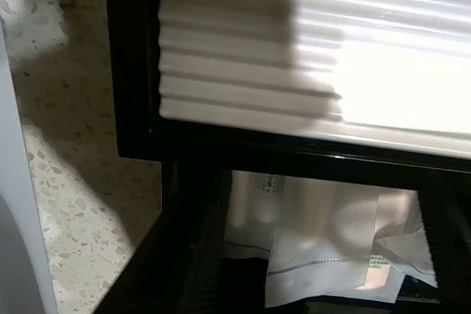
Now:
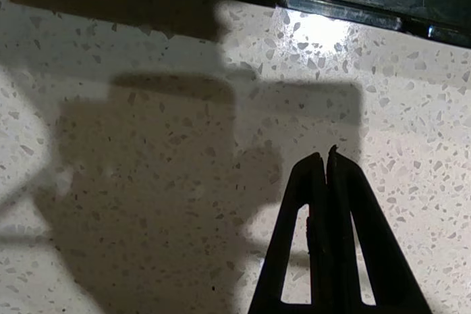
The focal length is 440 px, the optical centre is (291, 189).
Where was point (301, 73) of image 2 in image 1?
out of view
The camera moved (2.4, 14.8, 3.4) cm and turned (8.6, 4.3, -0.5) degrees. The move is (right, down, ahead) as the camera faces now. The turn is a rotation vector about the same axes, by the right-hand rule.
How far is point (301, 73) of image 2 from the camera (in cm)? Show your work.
Same point in image 1: out of view, so can't triangulate
Estimated depth ≈ 18.4 cm
